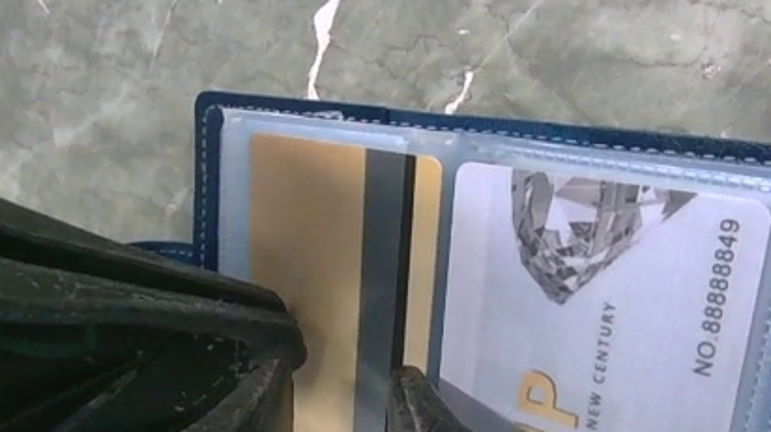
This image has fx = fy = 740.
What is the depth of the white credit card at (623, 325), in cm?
12.9
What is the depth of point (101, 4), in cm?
20.1
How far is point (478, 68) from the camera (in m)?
0.14
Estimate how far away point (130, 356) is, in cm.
13.7
